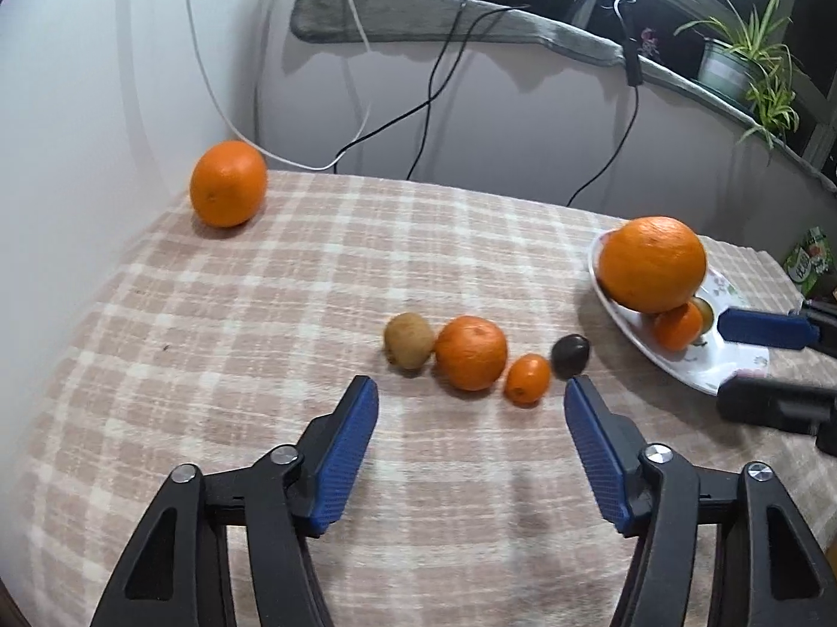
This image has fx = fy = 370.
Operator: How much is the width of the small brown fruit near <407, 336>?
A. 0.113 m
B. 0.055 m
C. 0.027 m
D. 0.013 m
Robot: C
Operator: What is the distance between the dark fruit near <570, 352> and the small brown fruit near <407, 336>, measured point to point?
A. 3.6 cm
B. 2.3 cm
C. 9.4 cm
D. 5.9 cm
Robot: C
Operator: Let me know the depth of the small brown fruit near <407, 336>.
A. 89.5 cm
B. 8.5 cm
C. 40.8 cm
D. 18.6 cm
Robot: D
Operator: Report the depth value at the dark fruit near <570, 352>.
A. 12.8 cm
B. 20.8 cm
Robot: B
